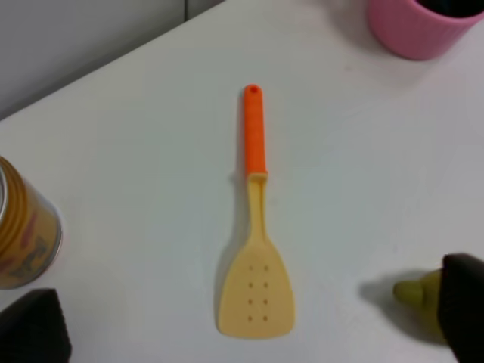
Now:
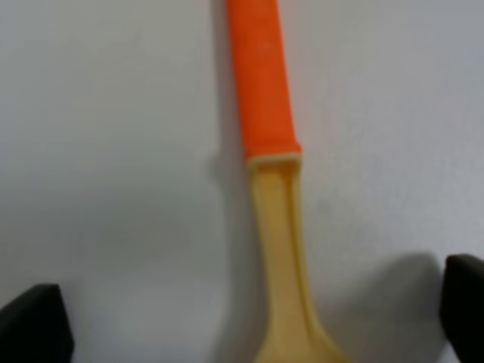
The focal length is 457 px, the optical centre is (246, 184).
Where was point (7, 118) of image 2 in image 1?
[148, 157]
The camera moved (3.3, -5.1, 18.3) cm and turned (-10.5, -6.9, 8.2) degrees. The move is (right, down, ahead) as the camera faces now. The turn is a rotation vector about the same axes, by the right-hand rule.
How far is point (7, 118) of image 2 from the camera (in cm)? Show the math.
In image 1: (148, 157)
Lens distortion: small
Corrected for the turn = (148, 157) rotated by (10.5, 6.9, -8.2) degrees = (194, 83)
Shift in x = 194 - 7 = 187 px
Pixels from centre = 194 - 246 = -52 px
Depth = (focal length * move right - pixels from centre * move ahead) / shift = (457 * 3.3 - (-52) * 18.3) / 187 = (1508.1 - (-951.6)) / 187 = 2459.7 / 187 = 13.2 cm
